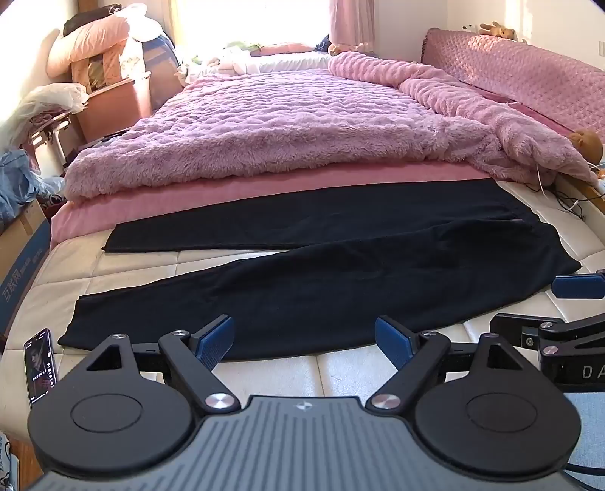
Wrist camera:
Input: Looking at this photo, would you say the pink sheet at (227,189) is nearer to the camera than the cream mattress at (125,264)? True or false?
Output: false
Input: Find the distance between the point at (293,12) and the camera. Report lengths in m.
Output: ~1.898 metres
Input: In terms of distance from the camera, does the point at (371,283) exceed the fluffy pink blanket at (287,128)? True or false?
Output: false
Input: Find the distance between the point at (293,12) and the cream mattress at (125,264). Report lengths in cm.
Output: ~267.0 centimetres
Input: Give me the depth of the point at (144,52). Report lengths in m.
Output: ~1.487 metres
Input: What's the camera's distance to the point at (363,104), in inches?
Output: ~36.4 inches
